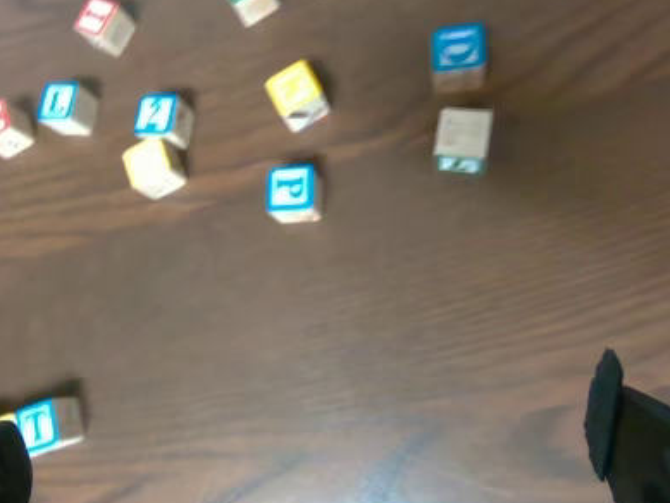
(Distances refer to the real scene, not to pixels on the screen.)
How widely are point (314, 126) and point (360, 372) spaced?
6.86 inches

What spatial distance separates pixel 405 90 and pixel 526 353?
0.628 feet

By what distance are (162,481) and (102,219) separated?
19.6 cm

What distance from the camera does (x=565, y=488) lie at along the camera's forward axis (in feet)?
1.063

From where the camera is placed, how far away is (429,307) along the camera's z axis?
35.8 centimetres

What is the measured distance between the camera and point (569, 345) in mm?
339

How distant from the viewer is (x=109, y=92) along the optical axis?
1.448 ft

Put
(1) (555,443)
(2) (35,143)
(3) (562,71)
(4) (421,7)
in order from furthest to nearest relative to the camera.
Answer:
(2) (35,143)
(4) (421,7)
(3) (562,71)
(1) (555,443)

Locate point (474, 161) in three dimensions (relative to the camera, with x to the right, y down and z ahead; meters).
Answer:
(0.084, -0.055, 0.347)

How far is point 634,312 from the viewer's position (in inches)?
13.23

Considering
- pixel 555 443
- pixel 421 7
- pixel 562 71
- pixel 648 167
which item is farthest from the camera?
pixel 421 7

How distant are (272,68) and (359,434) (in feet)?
0.878

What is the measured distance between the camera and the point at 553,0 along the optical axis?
385mm

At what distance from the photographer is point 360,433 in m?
0.350

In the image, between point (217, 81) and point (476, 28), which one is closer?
point (476, 28)

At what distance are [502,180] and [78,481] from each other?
35.3 cm

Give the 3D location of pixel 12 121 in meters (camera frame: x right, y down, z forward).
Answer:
(-0.256, -0.103, 0.423)

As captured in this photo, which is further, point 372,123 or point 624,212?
point 372,123

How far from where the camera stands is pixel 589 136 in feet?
1.186

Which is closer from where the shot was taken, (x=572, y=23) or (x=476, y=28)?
(x=476, y=28)

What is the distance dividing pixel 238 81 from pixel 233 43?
0.110 feet

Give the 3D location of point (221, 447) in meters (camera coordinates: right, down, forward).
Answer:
(-0.075, 0.129, 0.365)

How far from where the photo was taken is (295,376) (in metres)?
0.365
